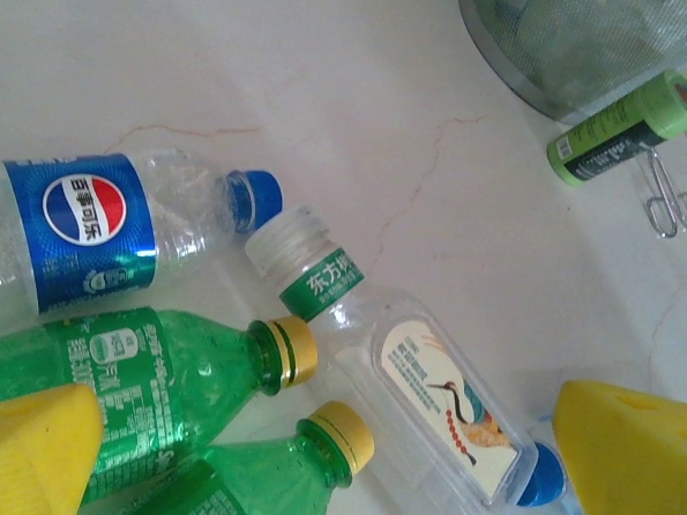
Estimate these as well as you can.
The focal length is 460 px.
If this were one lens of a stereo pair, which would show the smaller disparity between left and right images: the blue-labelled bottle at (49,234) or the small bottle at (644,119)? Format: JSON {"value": "the small bottle"}
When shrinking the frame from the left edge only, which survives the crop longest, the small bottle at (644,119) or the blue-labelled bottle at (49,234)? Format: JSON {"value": "the small bottle"}
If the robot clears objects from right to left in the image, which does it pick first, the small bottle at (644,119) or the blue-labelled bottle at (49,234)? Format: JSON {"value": "the small bottle"}
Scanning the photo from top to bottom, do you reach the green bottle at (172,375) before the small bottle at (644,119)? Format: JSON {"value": "no"}
